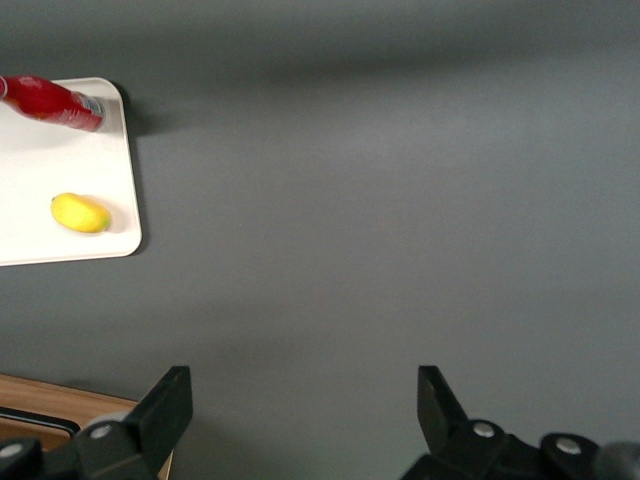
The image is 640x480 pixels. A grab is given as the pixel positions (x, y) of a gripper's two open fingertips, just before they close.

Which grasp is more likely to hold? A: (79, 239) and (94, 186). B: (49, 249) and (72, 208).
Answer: A

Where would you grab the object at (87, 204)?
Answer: [[63, 189], [103, 236]]

